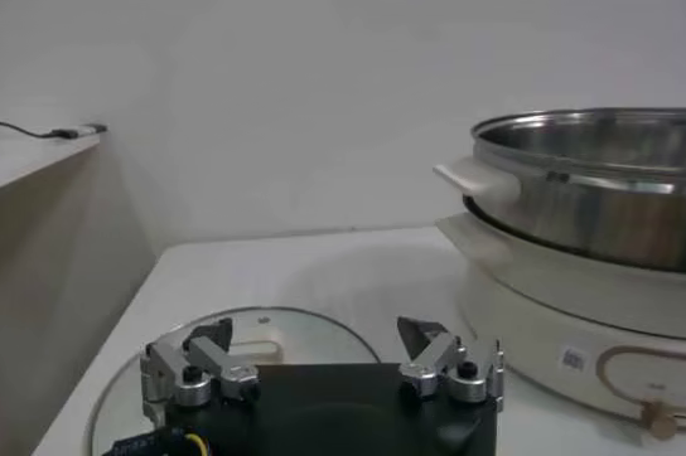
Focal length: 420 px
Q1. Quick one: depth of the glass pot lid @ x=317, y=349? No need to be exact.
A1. 46 cm.

